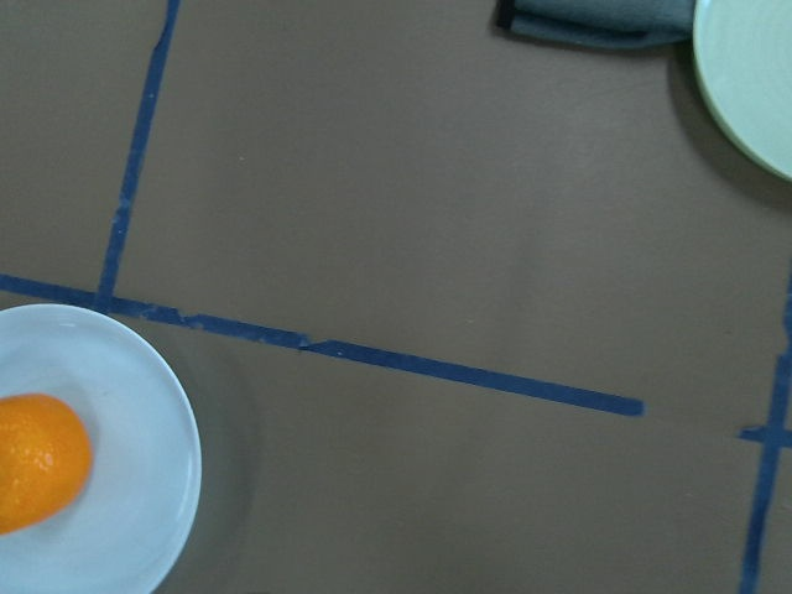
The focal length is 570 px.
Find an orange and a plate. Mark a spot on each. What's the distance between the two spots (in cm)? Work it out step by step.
Orange: at (45, 444), depth ≈ 30.0 cm
Plate: at (116, 541), depth ≈ 33.0 cm
Difference in the image plane ≈ 6.8 cm
Depth difference = 33.0 − 30.0 = 3.0 cm
Straight-line distance = √(difference in the image plane² + depth difference²) = √(6.8² + 3.0²) = 7.4 cm
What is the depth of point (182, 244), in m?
0.347
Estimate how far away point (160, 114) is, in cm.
35.4
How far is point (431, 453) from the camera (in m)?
0.329
